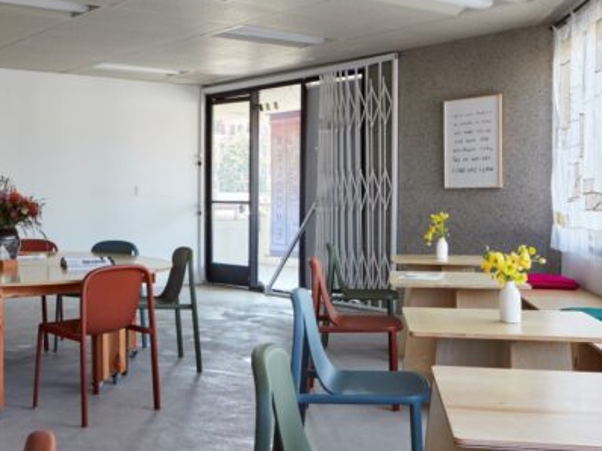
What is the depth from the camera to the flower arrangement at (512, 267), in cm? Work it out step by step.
Edges: (481, 269), (545, 260)
Physical size parallel to the image plane ≈ 26.5 cm
Size in the image = √((545 - 481)² + (269 - 260)²) = 65 px
Focal length ≈ 810 px
Depth = focal length × physical size / size in the image = 810 × 26.5 / 65 = 330.2 cm
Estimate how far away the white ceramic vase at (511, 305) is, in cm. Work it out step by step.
Edges: (510, 282), (510, 324)
Physical size parallel to the image plane ≈ 16.4 cm
Size in the image = 324 - 282 = 42 px
Depth = focal length × physical size / size in the image = 810 × 16.4 / 42 = 316.3 cm
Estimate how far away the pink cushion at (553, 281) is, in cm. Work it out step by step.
Edges: (527, 281), (579, 284)
Physical size parallel to the image plane ≈ 35.1 cm
Size in the image = √((579 - 527)² + (284 - 281)²) = 52 px
Depth = focal length × physical size / size in the image = 810 × 35.1 / 52 = 546.8 cm
